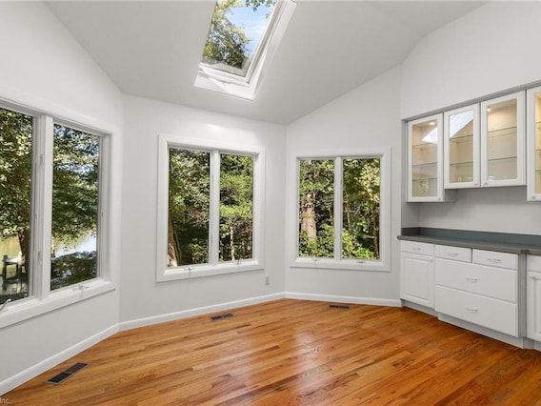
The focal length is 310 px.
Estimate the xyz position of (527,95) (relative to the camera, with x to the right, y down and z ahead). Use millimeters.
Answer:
(2383, -994, 2798)

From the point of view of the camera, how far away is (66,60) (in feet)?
8.47

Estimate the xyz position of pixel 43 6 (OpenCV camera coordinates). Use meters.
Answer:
(-1.66, -1.45, 2.35)

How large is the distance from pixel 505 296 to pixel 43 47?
14.3 feet

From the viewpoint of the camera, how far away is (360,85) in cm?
403

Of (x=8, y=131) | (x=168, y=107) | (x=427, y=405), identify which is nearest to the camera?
(x=427, y=405)

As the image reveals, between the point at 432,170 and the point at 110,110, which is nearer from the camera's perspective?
the point at 110,110

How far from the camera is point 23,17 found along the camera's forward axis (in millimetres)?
2205

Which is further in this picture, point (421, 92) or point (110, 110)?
point (421, 92)

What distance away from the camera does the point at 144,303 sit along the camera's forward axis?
338 cm

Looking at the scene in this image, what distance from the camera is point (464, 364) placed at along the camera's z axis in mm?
2437

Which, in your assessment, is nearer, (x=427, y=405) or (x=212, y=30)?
(x=427, y=405)

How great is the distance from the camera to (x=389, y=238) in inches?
156

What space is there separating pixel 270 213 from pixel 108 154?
201cm

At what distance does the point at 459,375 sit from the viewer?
226cm

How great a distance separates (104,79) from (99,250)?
1.64 metres

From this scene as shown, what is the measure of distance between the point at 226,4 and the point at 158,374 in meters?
3.19

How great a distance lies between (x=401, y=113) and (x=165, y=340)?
373 centimetres

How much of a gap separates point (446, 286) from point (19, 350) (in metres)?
3.81

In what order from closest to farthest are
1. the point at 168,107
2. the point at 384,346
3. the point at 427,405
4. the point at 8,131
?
the point at 427,405 → the point at 8,131 → the point at 384,346 → the point at 168,107

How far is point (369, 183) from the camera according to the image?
4.14 meters

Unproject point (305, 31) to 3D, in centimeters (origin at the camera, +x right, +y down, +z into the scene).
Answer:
(35, -168, 305)

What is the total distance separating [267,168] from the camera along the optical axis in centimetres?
418
